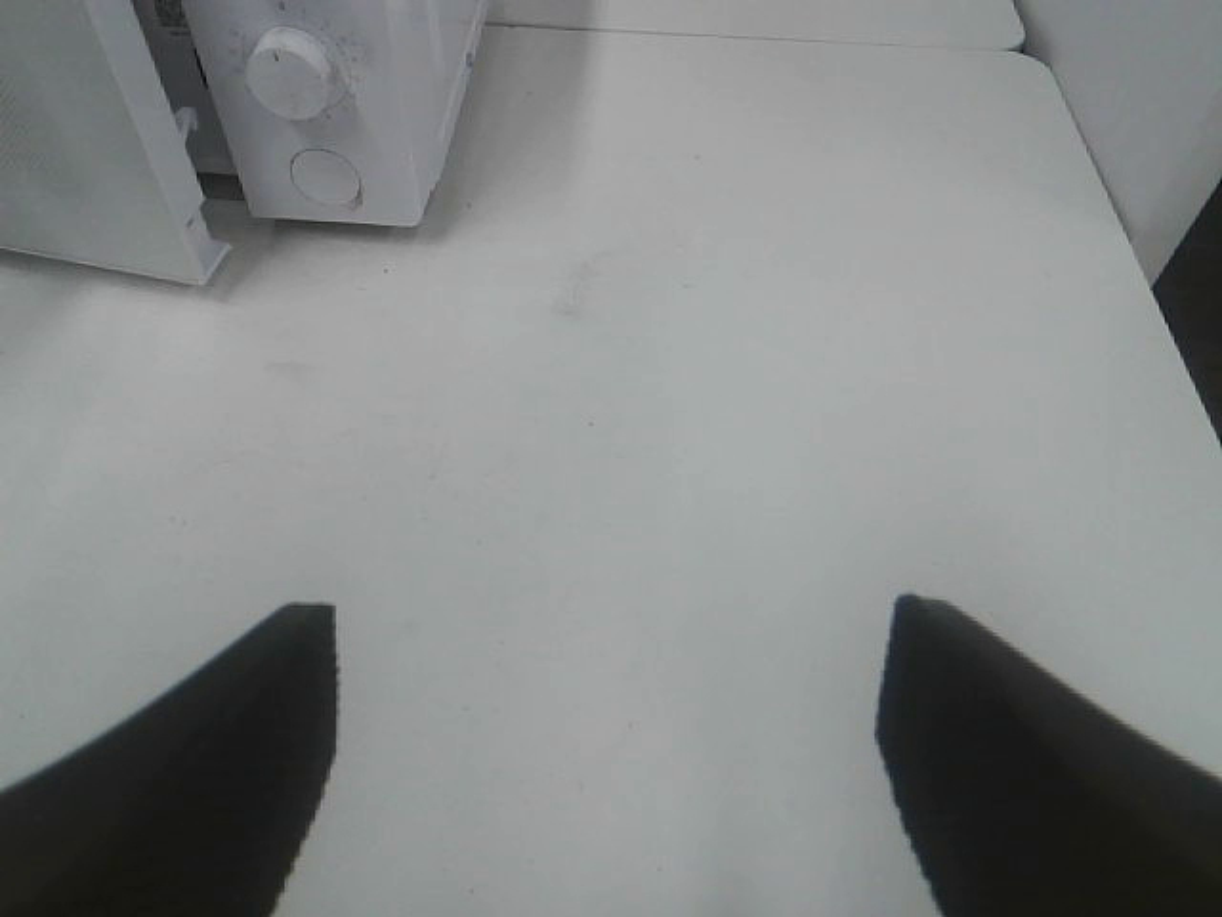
Would you mind estimating how wide the round button @ column 325, row 176 is? [centimetres]
3.6 centimeters.
Where along the depth axis is the white knob @ column 294, row 77, counting from the camera? [centimetres]
43.3 centimeters.
Not the pixel distance, the real one: how far is the round button @ column 325, row 176 from the white knob @ column 294, row 77? [centimetres]
6.7 centimeters.
